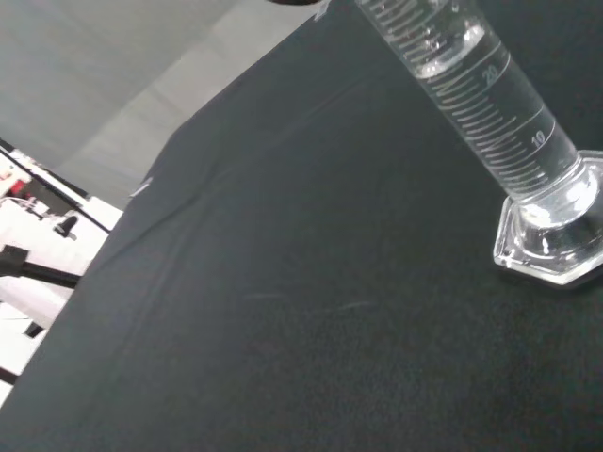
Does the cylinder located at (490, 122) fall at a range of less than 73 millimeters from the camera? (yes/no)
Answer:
No.
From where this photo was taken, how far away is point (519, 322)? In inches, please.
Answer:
7.7 inches.
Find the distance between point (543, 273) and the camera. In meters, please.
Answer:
0.198 meters.
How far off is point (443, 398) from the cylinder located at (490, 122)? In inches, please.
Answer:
3.7 inches.
